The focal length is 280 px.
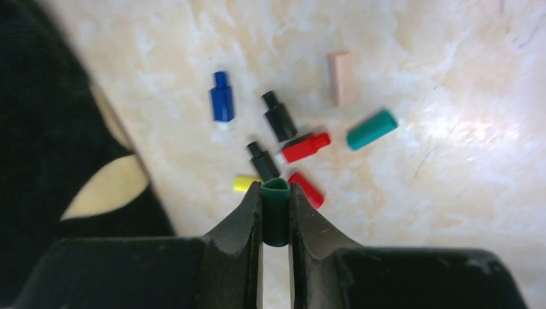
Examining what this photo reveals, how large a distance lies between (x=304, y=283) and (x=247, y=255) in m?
0.016

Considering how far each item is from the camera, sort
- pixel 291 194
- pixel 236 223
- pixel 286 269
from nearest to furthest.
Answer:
pixel 236 223
pixel 291 194
pixel 286 269

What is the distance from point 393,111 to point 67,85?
24.2cm

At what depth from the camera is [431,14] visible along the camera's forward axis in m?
0.135

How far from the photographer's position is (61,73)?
0.704 ft

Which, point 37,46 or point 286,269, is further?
point 286,269

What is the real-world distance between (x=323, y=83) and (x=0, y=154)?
22.9 cm

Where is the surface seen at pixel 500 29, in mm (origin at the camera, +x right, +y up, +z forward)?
(105, 58, 129)

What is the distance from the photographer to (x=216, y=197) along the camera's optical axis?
261 millimetres

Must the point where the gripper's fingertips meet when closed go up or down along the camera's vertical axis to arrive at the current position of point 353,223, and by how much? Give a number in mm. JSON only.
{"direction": "down", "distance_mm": 35}

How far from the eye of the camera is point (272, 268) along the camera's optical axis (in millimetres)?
285

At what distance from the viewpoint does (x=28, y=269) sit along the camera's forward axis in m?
0.213

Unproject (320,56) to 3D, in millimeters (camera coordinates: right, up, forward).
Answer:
(26, 58, 164)

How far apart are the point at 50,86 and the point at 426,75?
26.1 centimetres

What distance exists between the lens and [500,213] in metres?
0.172

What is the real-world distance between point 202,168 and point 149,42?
10.9 cm

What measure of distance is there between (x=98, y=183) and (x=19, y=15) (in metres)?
0.133

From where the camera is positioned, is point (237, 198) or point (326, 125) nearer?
point (326, 125)

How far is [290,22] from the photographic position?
6.33 inches

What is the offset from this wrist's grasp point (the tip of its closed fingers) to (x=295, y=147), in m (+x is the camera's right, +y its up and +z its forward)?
(0.012, 0.024, 0.038)

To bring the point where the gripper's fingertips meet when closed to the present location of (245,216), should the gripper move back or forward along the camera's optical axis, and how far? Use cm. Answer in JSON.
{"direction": "back", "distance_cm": 5.4}

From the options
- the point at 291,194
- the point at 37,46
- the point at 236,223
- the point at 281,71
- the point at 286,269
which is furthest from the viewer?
the point at 286,269

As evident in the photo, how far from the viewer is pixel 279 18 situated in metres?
0.162

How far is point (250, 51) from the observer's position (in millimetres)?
178

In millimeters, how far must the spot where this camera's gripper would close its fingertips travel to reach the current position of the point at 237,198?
110

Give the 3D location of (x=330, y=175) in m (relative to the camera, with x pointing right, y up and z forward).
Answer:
(0.039, -0.015, 0.203)

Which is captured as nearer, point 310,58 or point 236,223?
point 236,223
